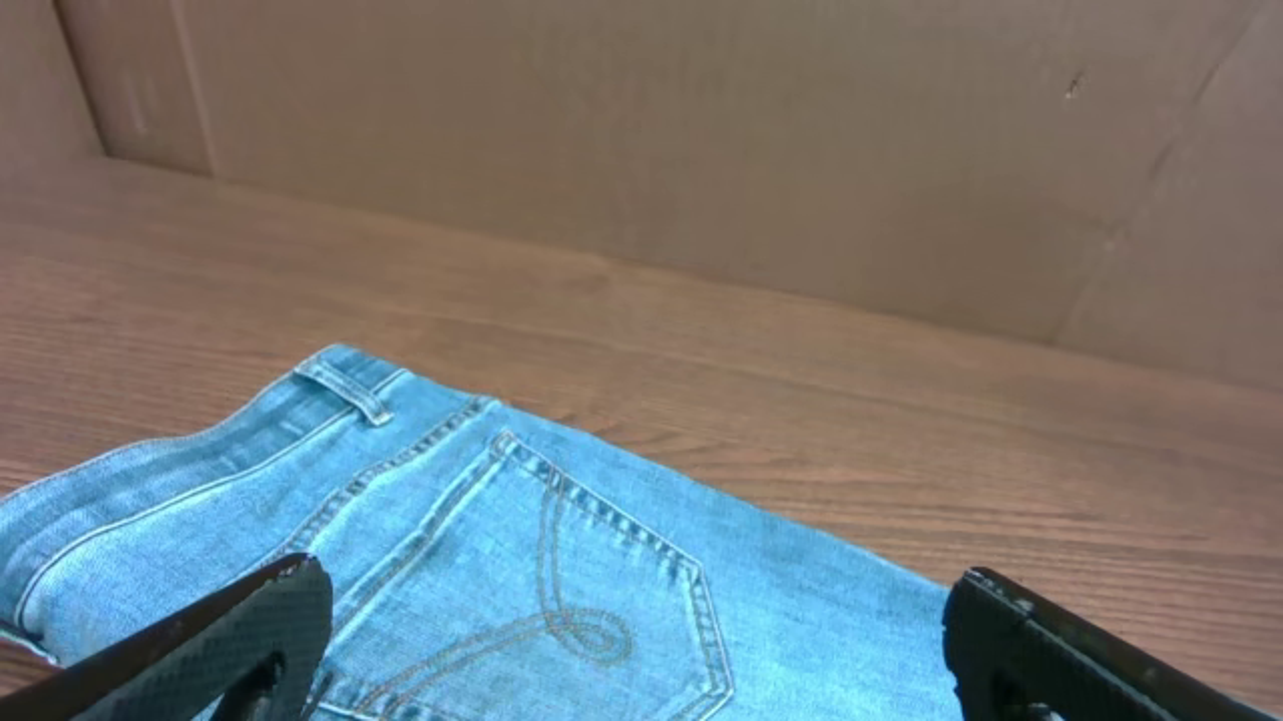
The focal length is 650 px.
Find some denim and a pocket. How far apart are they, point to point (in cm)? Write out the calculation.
Denim: at (568, 587), depth ~ 27.5 cm
Pocket: at (532, 613), depth ~ 26.2 cm
Gap in the image plane ~ 1.5 cm
Depth gap = 27.5 - 26.2 = 1.3 cm
Total distance = sqrt(gap in the image plane**2 + depth gap**2) = sqrt(1.5**2 + 1.3**2) = 2.0 cm
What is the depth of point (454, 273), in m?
0.533
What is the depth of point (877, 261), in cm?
59.1
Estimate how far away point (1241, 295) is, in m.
0.581
